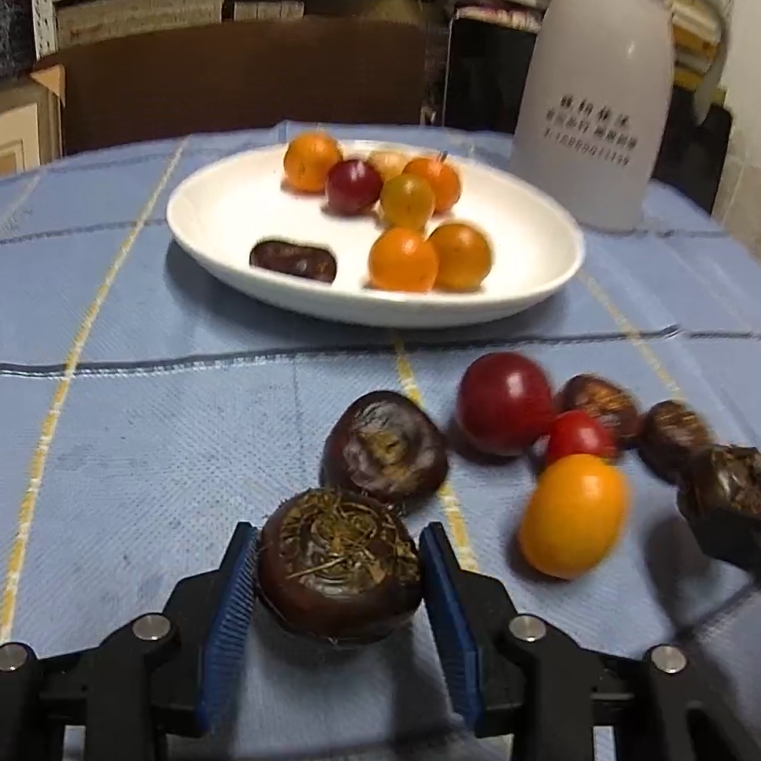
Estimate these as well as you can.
A gripper closing on the dark chestnut at pixel 338,561 needs an opening of about 1.5 inches.
In terms of distance to the camera, between the dark chestnut at pixel 338,561 and the tall white jug the larger belongs to the tall white jug.
The estimated depth of the white plate from the camera is 12.1 inches.
